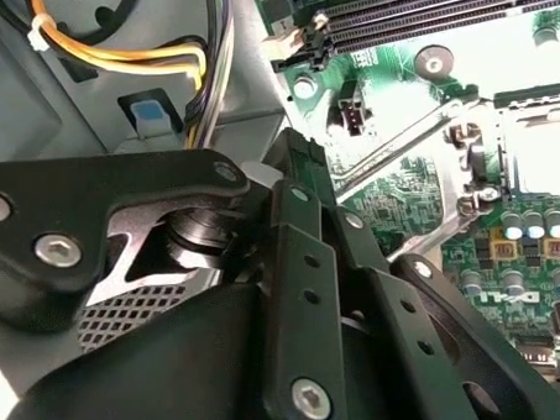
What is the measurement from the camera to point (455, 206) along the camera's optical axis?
189 millimetres

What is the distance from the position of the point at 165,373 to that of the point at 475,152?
14.1cm

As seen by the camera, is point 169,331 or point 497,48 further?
point 497,48

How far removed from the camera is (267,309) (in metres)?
0.080

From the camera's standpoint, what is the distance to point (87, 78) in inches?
8.17

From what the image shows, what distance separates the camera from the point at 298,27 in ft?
0.472

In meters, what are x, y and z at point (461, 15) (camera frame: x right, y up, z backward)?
(0.051, 0.054, -0.137)

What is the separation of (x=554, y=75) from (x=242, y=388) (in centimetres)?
13.5

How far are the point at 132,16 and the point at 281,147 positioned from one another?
8.1 centimetres

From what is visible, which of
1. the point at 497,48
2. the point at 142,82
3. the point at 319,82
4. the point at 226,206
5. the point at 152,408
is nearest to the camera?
the point at 152,408

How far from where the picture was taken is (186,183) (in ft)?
0.339

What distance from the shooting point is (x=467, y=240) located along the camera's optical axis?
0.205 metres

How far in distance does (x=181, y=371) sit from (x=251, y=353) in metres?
0.013

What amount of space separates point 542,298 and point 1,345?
21.8 centimetres

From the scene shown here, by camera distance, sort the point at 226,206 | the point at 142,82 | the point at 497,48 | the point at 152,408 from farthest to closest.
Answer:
1. the point at 142,82
2. the point at 497,48
3. the point at 226,206
4. the point at 152,408

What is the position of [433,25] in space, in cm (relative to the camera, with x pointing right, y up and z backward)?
(4.4, 5.3, -14.0)

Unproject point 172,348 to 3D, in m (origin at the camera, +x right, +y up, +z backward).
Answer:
(-0.015, -0.020, -0.069)

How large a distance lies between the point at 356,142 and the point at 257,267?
3.84 inches

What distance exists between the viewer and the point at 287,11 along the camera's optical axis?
0.435 ft

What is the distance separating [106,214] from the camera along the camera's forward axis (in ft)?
0.273

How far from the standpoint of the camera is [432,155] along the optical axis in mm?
180

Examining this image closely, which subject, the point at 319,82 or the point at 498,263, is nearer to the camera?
the point at 319,82

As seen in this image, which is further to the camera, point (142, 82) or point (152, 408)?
point (142, 82)
